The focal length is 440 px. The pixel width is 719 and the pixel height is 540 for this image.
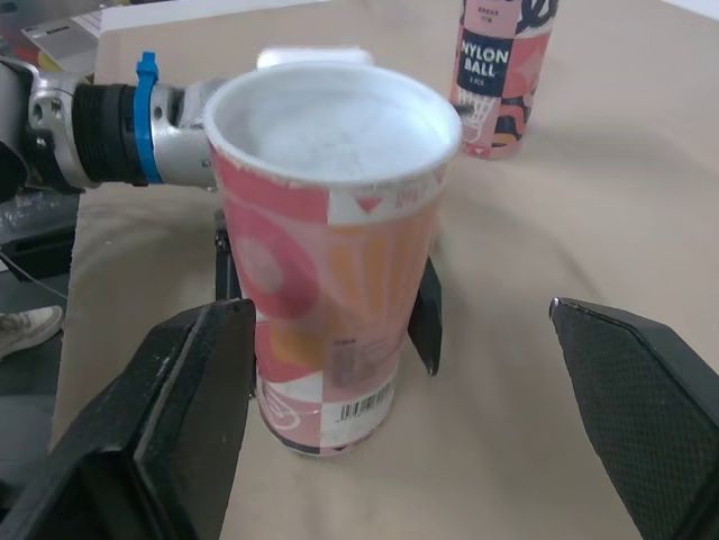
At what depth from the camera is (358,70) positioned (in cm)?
13.6

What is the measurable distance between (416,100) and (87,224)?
25.4cm

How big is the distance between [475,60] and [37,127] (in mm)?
275

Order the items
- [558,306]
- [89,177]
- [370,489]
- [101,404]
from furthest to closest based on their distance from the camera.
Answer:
[89,177] > [370,489] > [558,306] > [101,404]

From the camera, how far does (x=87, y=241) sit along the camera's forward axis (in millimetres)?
276

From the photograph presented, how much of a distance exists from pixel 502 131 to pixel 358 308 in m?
0.26

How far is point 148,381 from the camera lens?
6.2 centimetres

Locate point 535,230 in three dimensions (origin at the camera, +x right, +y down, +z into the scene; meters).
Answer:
(0.117, -0.027, 0.293)

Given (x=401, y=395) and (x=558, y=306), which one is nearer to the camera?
(x=558, y=306)

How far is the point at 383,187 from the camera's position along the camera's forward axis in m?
0.10

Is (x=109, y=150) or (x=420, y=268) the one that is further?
(x=109, y=150)

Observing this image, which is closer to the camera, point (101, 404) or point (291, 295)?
point (101, 404)

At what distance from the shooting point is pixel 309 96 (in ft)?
0.44

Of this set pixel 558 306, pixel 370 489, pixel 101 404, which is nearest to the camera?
pixel 101 404

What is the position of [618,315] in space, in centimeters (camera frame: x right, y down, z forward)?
(4.8, 0.8, 8.1)

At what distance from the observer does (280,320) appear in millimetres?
131

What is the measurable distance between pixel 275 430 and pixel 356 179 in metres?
0.12

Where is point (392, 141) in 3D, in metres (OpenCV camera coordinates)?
(0.009, -0.036, 0.123)

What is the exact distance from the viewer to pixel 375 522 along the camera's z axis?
172 millimetres

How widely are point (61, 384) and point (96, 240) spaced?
0.333 feet

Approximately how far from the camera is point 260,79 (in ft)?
0.42

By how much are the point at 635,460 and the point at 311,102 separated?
120 mm

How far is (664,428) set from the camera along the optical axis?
0.07 meters
